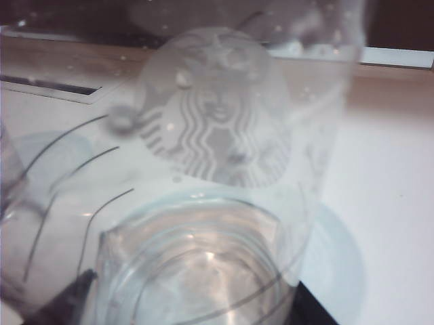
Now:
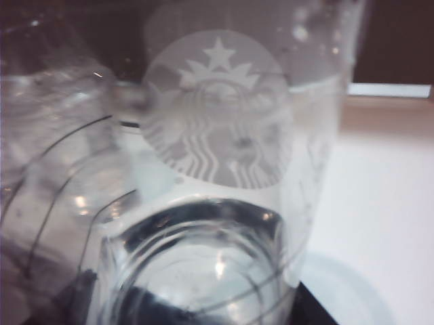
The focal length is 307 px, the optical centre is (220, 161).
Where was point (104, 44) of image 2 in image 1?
out of view
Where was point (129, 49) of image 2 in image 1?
out of view
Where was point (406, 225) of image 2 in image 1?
[414, 244]
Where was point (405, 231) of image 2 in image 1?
[414, 255]
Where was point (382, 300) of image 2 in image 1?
out of view
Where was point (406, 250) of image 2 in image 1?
[417, 287]
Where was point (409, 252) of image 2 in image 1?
[421, 291]
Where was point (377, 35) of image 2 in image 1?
out of view
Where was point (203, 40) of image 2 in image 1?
out of view
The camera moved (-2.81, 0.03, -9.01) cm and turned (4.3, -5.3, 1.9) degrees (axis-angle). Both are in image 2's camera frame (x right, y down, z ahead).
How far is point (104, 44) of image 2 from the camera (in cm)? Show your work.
In image 1: out of view, so can't triangulate
Depth by eye ~ 37.5 cm
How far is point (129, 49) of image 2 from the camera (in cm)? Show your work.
In image 1: out of view, so can't triangulate
Depth by eye ~ 37.4 cm
